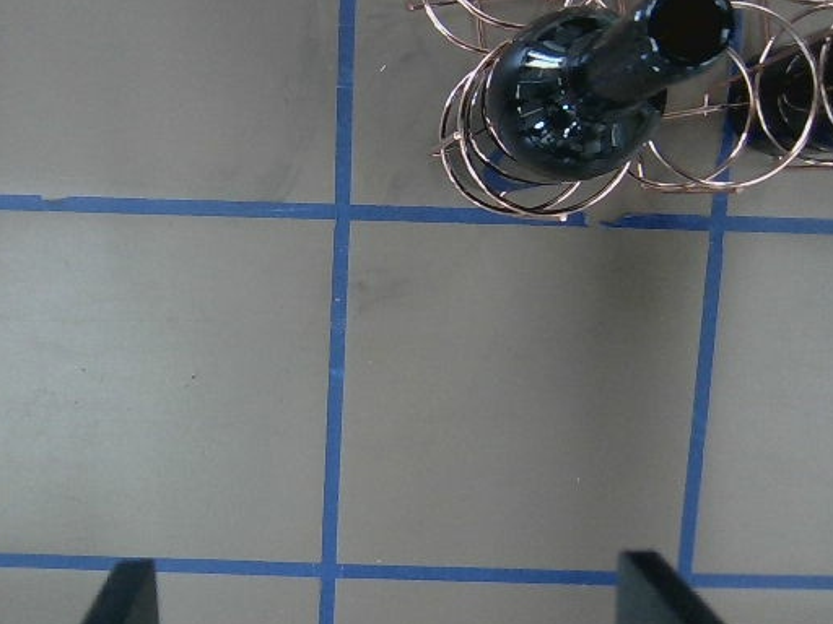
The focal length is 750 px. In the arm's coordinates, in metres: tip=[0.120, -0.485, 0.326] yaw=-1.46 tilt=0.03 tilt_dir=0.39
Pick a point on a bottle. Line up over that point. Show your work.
Bottle: pixel (576, 85)
Where the gripper would land: (350, 353)
Offset right in the picture ≈ 0.083 m
Offset up in the picture ≈ 0.129 m
Picture right, in the arm's axes = (cos(yaw), sin(yaw)) = (cos(-1.46), sin(-1.46)) = (0.111, -0.994)
Picture up, in the arm's axes = (-sin(yaw), cos(yaw)) = (0.994, 0.111)
Move = offset right × picture right + offset up × picture up = 0.083 × (0.111, -0.994) + 0.129 × (0.994, 0.111) = (0.137, -0.068) m
Target = tip + move = (0.120, -0.485) + (0.137, -0.068) = (0.257, -0.553) m
Distance to move = √(0.137² + (-0.068)²) = 0.153 m
Lined up before moving (within 0.02 m)? 0.153 ≥ 0.02, so no
